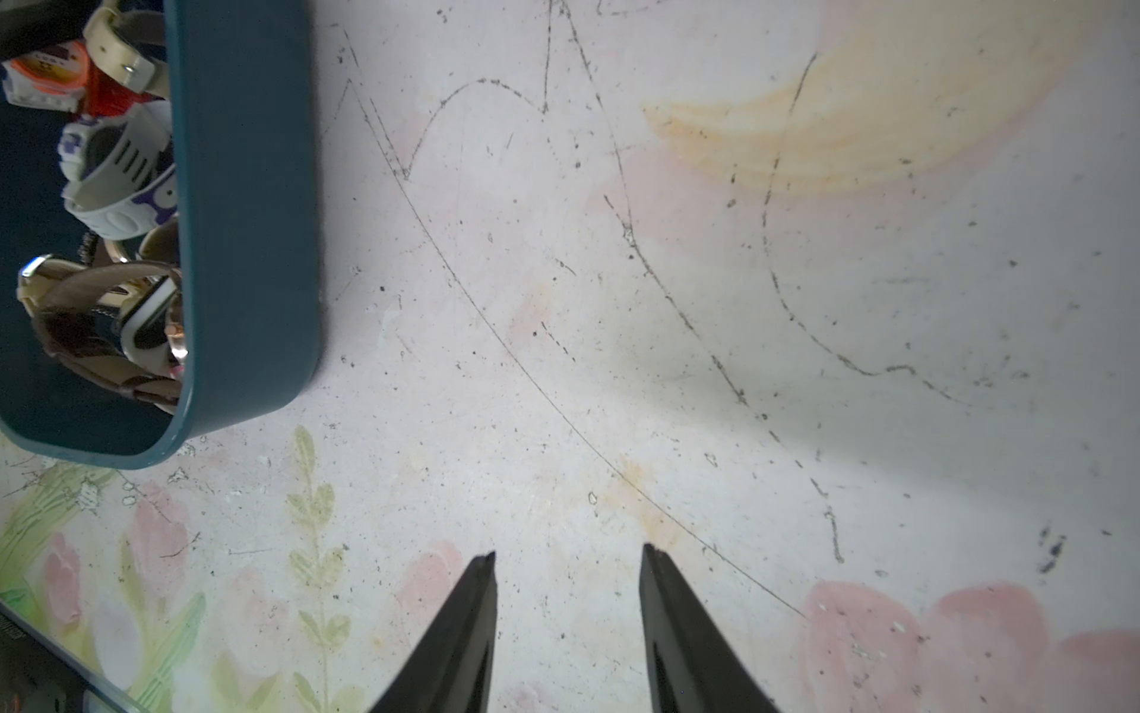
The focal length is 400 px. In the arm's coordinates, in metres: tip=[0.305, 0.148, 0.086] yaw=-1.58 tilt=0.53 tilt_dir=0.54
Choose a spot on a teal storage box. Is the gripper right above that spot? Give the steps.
Teal storage box: pixel (235, 46)
Where the gripper would land: (617, 477)
Gap right in the picture ≈ -0.141 m
Gap up in the picture ≈ 0.158 m
Picture right, in the arm's axes = (cos(yaw), sin(yaw)) = (cos(-1.58), sin(-1.58)) = (-0.009, -1.000)
Picture up, in the arm's axes = (-sin(yaw), cos(yaw)) = (1.000, -0.009)
Move = gap right · picture right + gap up · picture up = -0.141 · (-0.009, -1.000) + 0.158 · (1.000, -0.009) = (0.159, 0.140) m
Target = tip + move = (0.305, 0.148) + (0.159, 0.140) = (0.464, 0.288) m
Length of the move = √(0.159² + 0.140²) = 0.212 m
Lined up (within 0.02 m)? 0.212 ≥ 0.02, so no
